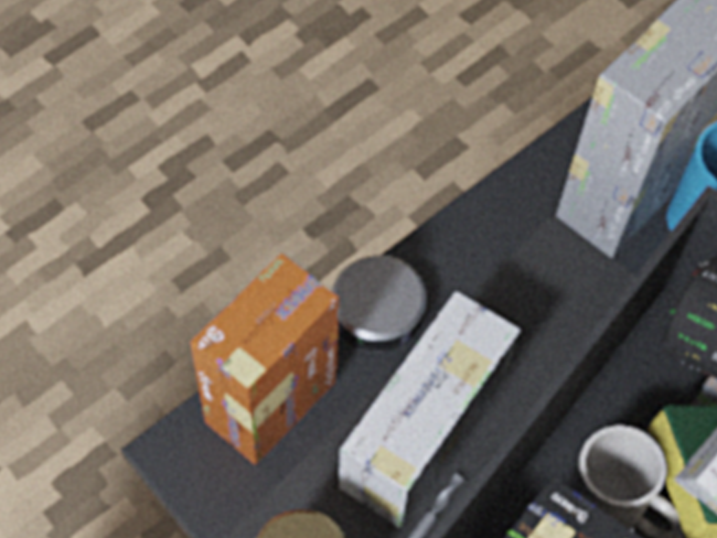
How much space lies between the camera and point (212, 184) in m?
2.18

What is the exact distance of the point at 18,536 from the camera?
1.91m

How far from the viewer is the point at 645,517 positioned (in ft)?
4.00

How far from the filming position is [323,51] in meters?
2.29

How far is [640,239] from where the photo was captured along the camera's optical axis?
135.1 cm

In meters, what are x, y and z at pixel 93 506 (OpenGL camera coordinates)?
(-0.364, -0.326, -1.933)

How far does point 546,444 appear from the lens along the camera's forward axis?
1.25 m

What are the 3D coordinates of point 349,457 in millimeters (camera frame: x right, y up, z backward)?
(-7, -152, -1146)

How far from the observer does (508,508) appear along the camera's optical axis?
1220 mm

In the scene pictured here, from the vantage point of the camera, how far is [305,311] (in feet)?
3.66
